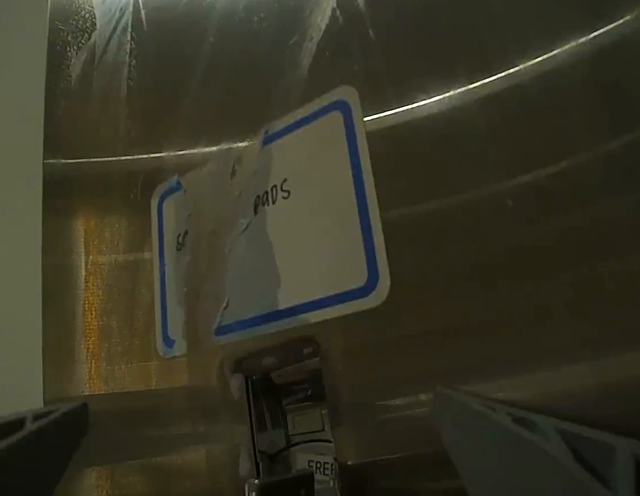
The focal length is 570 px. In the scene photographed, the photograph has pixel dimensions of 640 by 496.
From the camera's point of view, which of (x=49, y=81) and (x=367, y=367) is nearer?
(x=367, y=367)

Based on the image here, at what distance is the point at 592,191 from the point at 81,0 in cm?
25.3

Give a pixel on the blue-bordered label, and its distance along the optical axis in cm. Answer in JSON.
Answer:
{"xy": [313, 211], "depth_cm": 14.7}

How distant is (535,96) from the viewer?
117 mm

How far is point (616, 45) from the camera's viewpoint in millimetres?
108

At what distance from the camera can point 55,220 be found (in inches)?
9.24

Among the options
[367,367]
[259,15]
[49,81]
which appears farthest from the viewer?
[49,81]

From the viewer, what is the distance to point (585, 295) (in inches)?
4.11

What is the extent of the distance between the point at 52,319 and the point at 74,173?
6.3 centimetres

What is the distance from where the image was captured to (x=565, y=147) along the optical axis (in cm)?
11.1

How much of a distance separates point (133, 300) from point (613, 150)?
0.15 meters

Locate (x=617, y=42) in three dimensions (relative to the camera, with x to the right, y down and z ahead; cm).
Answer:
(5.9, -4.0, 10.8)

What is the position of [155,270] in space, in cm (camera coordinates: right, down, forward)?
(-5.5, 0.7, 18.4)

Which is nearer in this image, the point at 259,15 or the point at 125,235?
the point at 259,15

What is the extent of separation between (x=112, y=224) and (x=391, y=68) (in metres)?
0.12

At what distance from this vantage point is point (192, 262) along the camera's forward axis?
173mm

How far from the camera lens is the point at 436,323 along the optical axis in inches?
4.78

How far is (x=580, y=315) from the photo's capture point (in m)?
0.10
